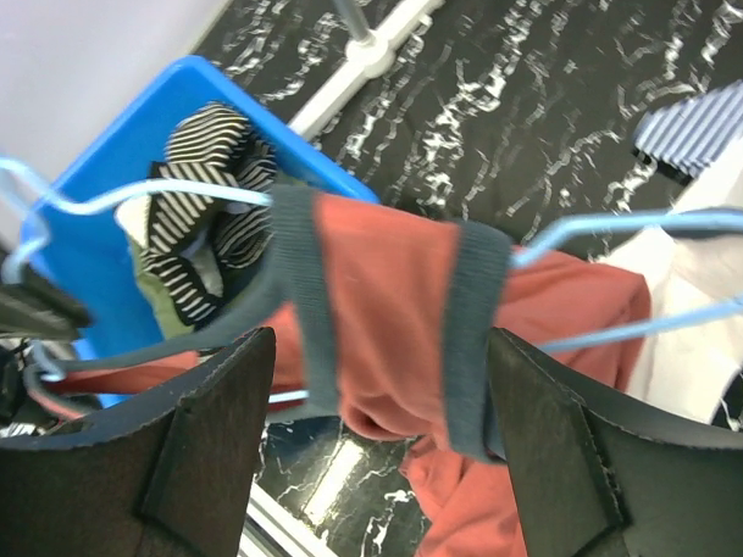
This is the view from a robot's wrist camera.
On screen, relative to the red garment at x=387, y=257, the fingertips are lower.
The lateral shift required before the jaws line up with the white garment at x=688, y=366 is 252 mm right.
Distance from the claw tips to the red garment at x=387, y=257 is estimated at 25 mm.
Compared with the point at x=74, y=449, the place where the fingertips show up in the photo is higher.
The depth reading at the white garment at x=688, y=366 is 389 mm.
